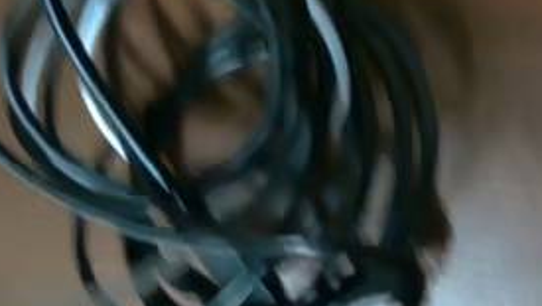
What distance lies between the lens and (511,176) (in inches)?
6.98

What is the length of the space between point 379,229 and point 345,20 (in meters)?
0.062

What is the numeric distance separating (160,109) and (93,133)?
0.032 metres

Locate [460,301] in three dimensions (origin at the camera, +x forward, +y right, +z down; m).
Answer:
(0.185, 0.054, 0.042)

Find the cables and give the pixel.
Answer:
[217,267]

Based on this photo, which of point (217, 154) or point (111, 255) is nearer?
point (217, 154)

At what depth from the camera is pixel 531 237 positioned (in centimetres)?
17.6

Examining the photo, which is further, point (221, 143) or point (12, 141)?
point (12, 141)

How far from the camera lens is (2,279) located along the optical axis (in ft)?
0.861

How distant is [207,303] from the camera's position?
0.214 meters

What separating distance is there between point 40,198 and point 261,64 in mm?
110

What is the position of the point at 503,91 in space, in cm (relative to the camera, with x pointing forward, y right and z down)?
(17.6, 6.1, -1.6)

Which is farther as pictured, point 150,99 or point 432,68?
point 150,99

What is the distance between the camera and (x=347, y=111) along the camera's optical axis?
7.48 inches

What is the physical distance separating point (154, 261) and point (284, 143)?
0.238 ft

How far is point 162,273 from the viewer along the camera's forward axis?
22.5 centimetres

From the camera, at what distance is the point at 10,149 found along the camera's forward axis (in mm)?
252

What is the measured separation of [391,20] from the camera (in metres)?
0.187
